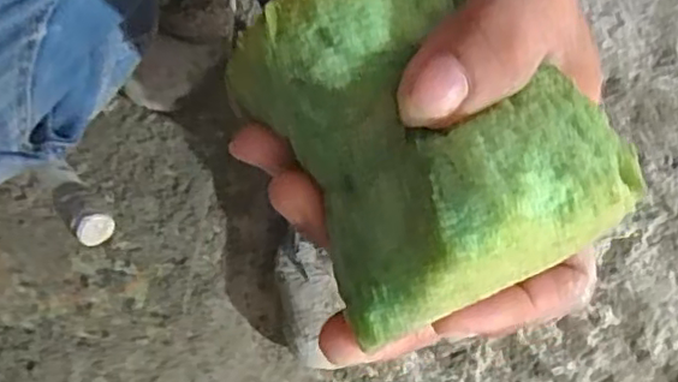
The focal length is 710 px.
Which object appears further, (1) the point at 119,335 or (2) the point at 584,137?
(1) the point at 119,335

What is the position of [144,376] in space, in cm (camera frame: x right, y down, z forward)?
(-18.4, 17.8, 70.2)

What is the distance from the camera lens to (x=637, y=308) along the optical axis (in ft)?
2.36

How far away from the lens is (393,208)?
0.17 metres

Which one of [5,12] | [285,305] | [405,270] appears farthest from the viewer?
[285,305]

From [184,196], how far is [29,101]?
274mm

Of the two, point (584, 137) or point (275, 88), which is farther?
point (275, 88)

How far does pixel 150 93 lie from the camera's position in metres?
0.73

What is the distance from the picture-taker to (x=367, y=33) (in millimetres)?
177

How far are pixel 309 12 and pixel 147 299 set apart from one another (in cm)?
58.1

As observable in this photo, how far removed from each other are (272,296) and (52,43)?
0.33 m

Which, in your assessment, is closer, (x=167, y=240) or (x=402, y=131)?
(x=402, y=131)

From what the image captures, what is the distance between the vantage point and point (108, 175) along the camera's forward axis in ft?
2.49

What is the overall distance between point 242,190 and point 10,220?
9.24 inches

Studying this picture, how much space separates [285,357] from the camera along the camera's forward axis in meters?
0.69

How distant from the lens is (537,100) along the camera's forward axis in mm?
173

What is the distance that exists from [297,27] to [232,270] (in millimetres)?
567

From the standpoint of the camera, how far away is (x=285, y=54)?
187 mm

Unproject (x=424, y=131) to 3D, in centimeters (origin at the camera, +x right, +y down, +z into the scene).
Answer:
(2.1, -1.4, 17.0)

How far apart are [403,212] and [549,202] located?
0.03 m

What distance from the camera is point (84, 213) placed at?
0.54 meters

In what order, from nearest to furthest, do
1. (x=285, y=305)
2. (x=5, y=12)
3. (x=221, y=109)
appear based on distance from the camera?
1. (x=5, y=12)
2. (x=285, y=305)
3. (x=221, y=109)

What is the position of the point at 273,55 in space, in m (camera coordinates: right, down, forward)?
(-0.017, -0.035, 0.189)
